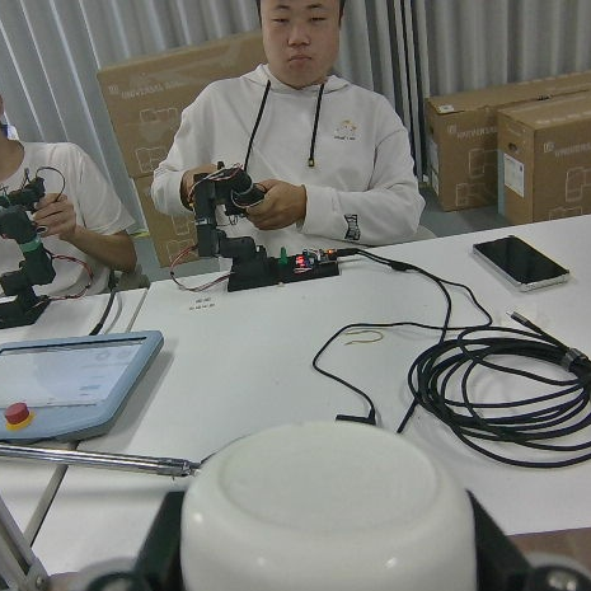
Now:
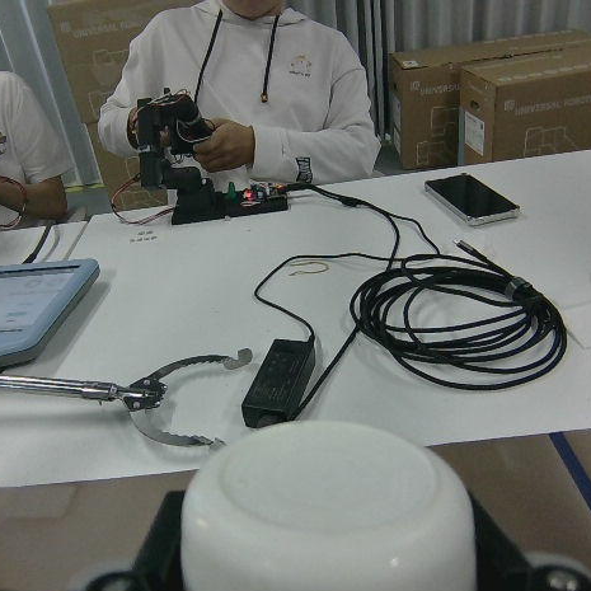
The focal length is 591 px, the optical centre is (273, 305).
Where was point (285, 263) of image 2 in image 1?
[340, 332]
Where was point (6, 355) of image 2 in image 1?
[83, 430]
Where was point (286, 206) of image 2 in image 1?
[337, 271]
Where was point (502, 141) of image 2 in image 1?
[543, 182]
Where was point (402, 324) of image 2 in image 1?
[460, 398]
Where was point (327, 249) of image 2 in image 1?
[380, 317]
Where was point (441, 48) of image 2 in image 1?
[477, 92]
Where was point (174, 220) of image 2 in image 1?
[230, 287]
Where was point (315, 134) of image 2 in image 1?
[363, 193]
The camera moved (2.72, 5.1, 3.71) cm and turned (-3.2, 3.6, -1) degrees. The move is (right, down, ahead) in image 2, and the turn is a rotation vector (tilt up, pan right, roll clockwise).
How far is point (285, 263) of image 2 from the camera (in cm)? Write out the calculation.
Match in image 1: (340, 332)
Lens distortion: small
Without the rotation = (340, 332) rotated by (3.2, -3.6, 1) degrees = (302, 300)
Shift in y = 300 - 263 = 37 px
Pixels from centre = 300 - 305 = -5 px
Depth = (focal length * move down - pixels from centre * move ahead) / shift = (591 * 5.1 - (-5) * 3.71) / 37 = (3014.1 - (-18.55)) / 37 = 3032.65 / 37 = 82.0 cm
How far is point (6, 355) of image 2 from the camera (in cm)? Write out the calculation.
Match in image 1: (83, 430)
Lens distortion: small
Without the rotation = (83, 430) rotated by (3.2, -3.6, 1) degrees = (41, 395)
Shift in y = 395 - 355 = 40 px
Pixels from centre = 395 - 305 = 90 px
Depth = (focal length * move down - pixels from centre * move ahead) / shift = (591 * 5.1 - 90 * 3.71) / 40 = (3014.1 - 333.9) / 40 = 2680.2 / 40 = 67.0 cm
